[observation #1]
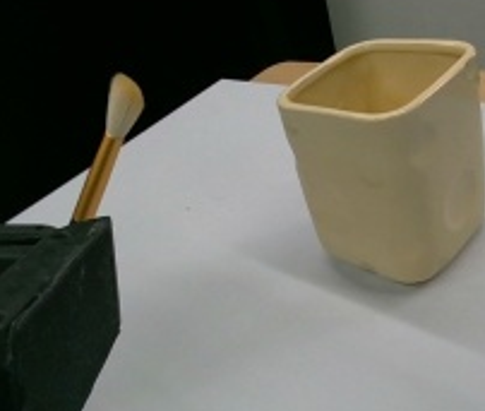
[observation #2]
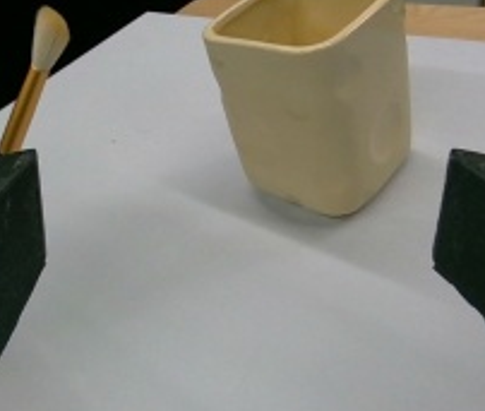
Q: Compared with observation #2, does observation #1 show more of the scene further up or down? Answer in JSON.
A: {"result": "up"}
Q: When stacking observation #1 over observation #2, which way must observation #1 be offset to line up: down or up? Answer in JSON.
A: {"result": "up"}
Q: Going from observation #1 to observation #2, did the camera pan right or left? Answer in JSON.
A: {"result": "right"}
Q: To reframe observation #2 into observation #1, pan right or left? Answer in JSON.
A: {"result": "left"}
